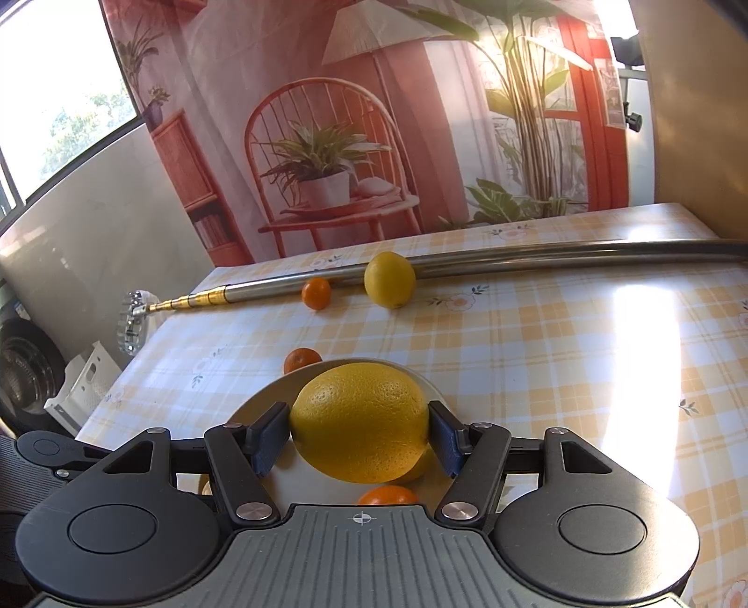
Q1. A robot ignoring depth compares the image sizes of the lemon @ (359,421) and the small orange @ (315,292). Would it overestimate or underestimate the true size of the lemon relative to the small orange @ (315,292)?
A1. overestimate

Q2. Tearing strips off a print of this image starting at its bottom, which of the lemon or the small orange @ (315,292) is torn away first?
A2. the lemon

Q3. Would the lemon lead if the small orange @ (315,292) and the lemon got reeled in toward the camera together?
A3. yes

